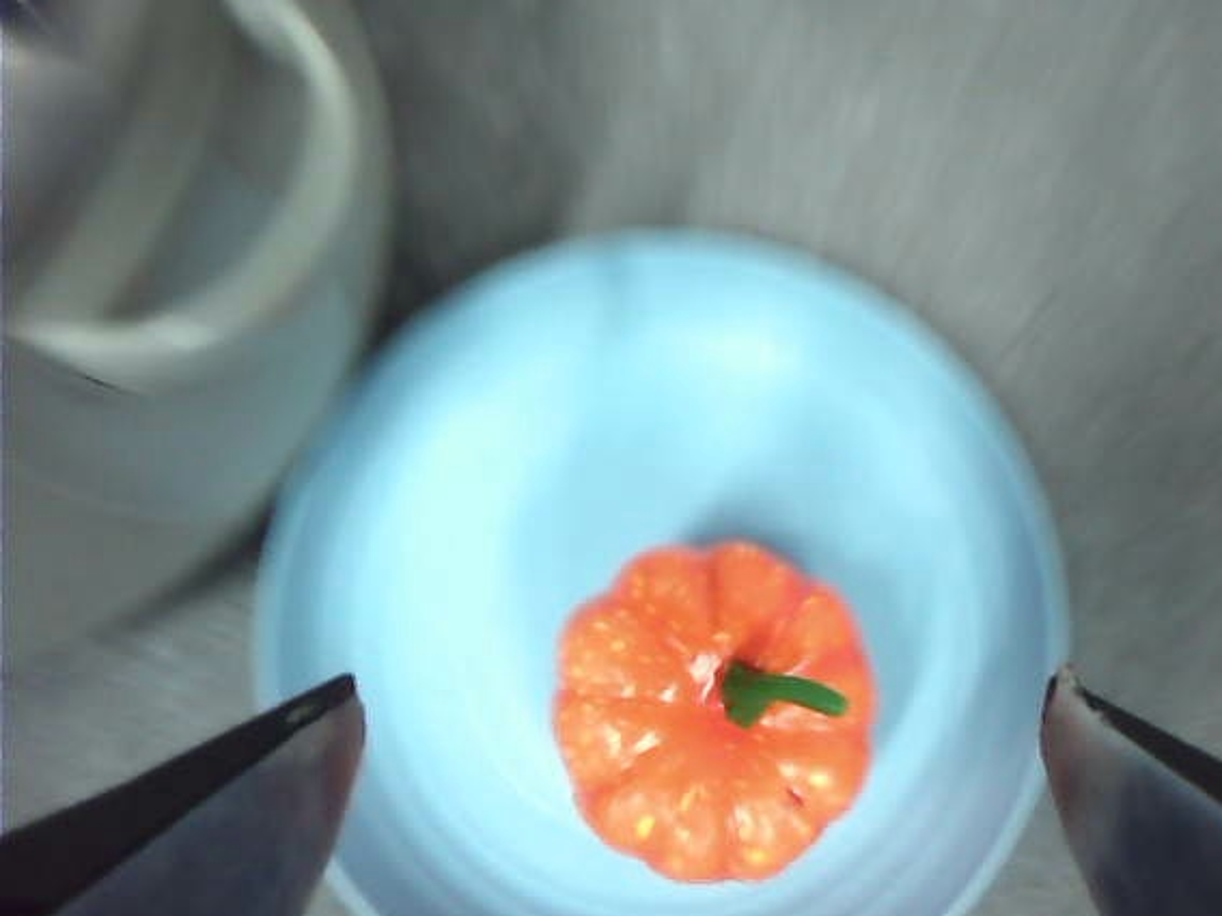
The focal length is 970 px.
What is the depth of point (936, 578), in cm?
26.8
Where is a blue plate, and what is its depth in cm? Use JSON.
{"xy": [477, 453], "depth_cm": 27.5}
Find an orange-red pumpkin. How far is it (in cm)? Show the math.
Location: (712, 708)
Edge pixels: (714, 548), (714, 880)
Apparent size = 880 - 548 = 332 px
Physical size ≈ 7.2 cm
Distance from the camera = focal length · physical size / apparent size = 970 · 7.2 / 332 = 21.0 cm
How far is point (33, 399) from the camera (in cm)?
16.8
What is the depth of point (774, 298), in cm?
26.7
